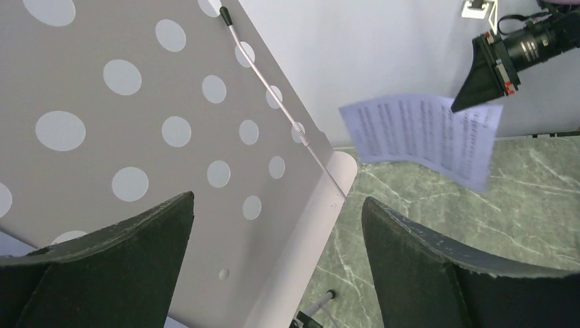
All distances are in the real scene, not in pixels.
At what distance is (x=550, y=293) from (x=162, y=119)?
0.626 feet

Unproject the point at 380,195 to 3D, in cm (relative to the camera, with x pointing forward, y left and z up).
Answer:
(75.8, -23.5, -7.7)

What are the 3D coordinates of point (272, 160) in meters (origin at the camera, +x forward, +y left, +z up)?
(0.258, 0.015, 0.005)

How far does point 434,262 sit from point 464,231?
62.8cm

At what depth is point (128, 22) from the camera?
0.557 feet

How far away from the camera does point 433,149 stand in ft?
2.02

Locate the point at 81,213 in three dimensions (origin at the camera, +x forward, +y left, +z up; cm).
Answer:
(15.3, 10.9, -2.5)

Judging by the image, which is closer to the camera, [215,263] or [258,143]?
[215,263]

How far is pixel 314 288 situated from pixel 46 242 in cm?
63.2

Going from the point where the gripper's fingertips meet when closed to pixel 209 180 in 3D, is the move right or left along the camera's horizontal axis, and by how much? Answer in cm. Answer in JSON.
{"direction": "left", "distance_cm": 5.1}

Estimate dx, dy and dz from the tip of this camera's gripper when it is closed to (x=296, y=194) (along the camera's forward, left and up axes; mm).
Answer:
(132, -13, -10)

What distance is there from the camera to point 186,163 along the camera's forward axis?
0.20m

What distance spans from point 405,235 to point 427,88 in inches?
27.58

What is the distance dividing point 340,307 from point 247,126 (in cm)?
54.2

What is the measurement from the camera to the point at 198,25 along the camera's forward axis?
0.20m

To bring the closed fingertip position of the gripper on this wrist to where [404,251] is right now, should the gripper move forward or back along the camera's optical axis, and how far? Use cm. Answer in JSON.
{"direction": "back", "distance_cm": 5.4}

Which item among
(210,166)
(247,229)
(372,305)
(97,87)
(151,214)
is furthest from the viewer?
(372,305)

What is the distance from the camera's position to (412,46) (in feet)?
2.07

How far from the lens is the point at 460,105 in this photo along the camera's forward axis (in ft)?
1.68

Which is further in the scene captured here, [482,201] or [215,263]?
[482,201]

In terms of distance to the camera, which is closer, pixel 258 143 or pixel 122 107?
pixel 122 107

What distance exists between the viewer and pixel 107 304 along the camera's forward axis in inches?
3.05

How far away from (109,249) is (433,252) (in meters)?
0.09

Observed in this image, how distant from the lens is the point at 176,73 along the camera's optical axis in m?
0.19

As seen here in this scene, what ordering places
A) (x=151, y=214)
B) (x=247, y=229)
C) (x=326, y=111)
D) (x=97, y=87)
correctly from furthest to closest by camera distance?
1. (x=326, y=111)
2. (x=247, y=229)
3. (x=97, y=87)
4. (x=151, y=214)

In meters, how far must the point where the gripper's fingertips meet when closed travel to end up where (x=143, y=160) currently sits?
0.09

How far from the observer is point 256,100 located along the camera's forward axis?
243 millimetres
